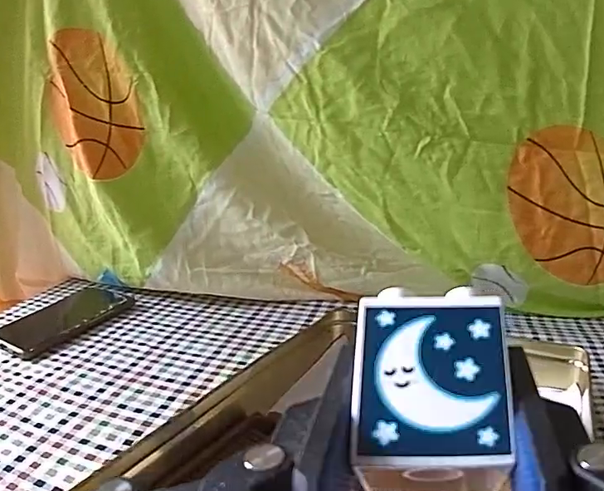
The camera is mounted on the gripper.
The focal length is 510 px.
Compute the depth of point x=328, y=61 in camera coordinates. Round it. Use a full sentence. Point x=328, y=61 has a depth from the camera of 45 centimeters.
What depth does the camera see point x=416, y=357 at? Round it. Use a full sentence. The distance between the lens and point x=416, y=357 is 10 centimeters.
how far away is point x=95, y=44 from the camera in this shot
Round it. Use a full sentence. Point x=95, y=44 has a depth from the camera of 49 centimeters.
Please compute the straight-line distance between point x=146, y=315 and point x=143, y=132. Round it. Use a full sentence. distance from point x=146, y=315 to point x=143, y=132 is roughly 18 centimeters
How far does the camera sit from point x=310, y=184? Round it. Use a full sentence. The depth of point x=310, y=184 is 50 centimeters.
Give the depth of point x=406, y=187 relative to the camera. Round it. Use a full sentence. The image puts point x=406, y=187 at a depth of 47 centimeters.
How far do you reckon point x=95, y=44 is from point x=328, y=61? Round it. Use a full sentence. The distance separating point x=95, y=44 and point x=328, y=61 is roughly 26 centimeters.
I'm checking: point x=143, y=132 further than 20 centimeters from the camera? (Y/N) Y
